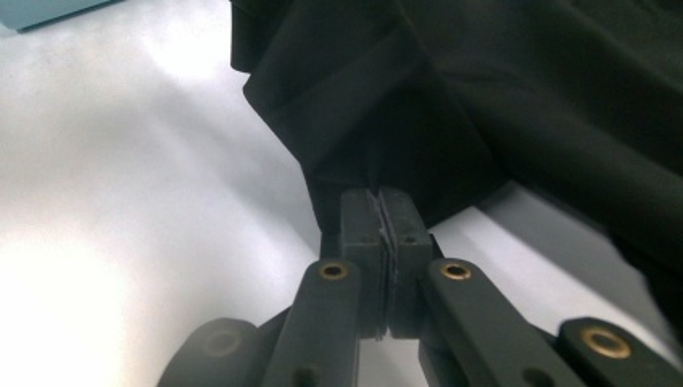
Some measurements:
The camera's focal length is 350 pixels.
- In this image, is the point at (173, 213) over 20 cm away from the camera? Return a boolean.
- False
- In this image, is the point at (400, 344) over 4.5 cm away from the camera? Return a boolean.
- True
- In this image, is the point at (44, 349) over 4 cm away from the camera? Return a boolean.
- True
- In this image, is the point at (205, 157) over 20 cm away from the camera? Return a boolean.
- False
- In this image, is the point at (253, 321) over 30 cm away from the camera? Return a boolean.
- False
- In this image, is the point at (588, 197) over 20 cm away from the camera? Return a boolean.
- False
